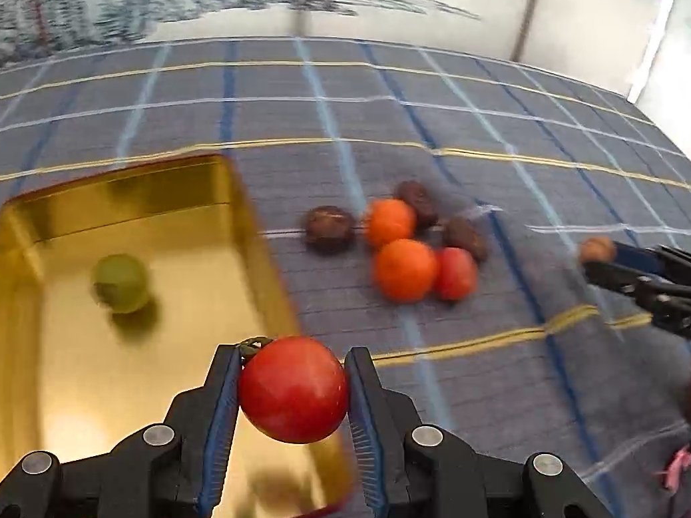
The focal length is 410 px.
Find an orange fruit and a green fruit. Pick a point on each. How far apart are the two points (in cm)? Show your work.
Orange fruit: at (405, 267), depth: about 24.3 cm
Green fruit: at (120, 276), depth: about 22.7 cm
Difference in the image plane: about 17.1 cm
Depth difference = 24.3 - 22.7 = 1.6 cm
Total distance = sqrt(difference in the image plane^2 + depth difference^2) = sqrt(17.1^2 + 1.6^2) = 17.2 cm
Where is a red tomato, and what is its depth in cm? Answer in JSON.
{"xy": [294, 384], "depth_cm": 10.0}
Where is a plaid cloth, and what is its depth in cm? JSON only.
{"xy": [542, 360], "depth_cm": 23.4}
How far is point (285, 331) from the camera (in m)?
0.214
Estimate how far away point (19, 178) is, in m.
0.336
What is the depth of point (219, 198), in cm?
30.6
